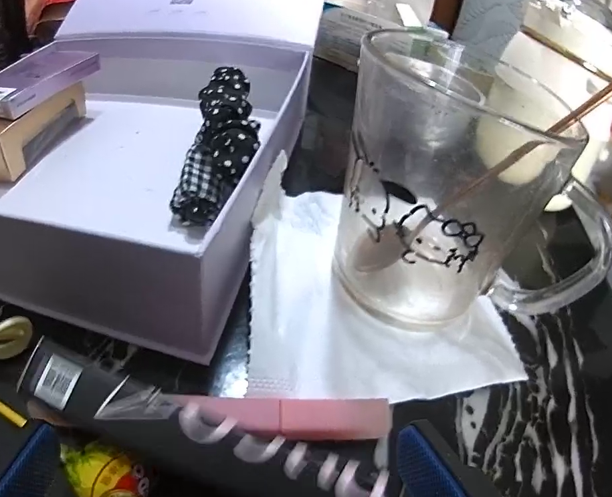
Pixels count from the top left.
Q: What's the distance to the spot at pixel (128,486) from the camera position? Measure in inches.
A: 4 inches
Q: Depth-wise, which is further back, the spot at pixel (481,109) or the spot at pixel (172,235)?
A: the spot at pixel (172,235)
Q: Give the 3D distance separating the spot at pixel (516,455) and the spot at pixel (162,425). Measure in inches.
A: 6 inches
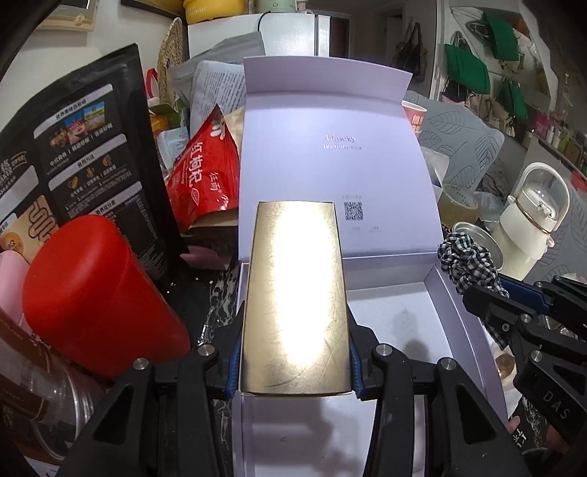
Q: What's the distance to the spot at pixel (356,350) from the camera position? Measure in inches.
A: 3 inches
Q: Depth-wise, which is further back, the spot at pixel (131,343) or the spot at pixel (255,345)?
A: the spot at pixel (131,343)
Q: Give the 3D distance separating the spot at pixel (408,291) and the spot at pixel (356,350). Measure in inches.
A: 8 inches
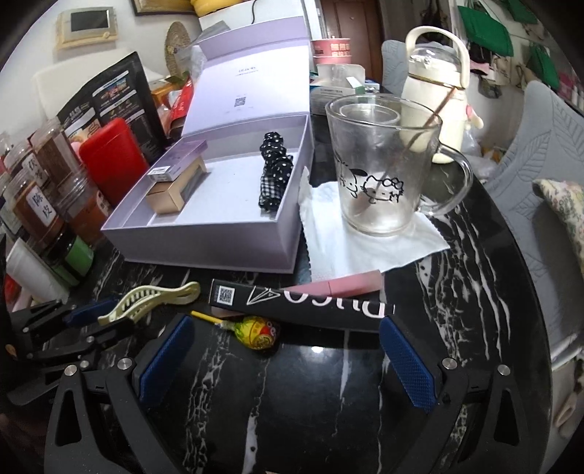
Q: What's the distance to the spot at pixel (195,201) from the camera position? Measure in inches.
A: 11 inches
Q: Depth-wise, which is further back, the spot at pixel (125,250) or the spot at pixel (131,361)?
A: the spot at pixel (125,250)
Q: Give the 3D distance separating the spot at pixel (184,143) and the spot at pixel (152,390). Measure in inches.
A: 13 inches
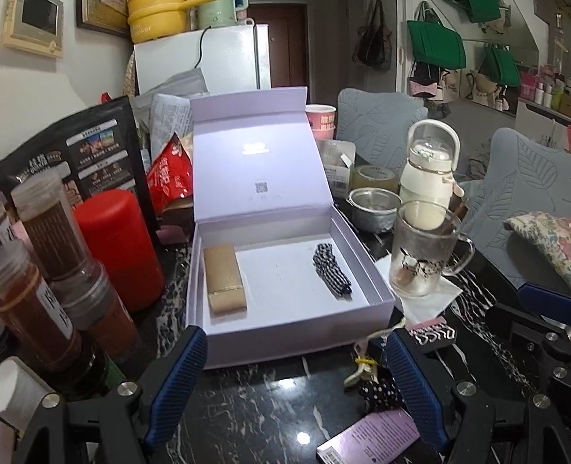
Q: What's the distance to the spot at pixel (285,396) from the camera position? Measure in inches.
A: 10 inches
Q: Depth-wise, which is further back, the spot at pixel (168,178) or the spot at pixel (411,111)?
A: the spot at pixel (411,111)
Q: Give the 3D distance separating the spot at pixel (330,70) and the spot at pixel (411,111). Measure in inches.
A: 113 inches
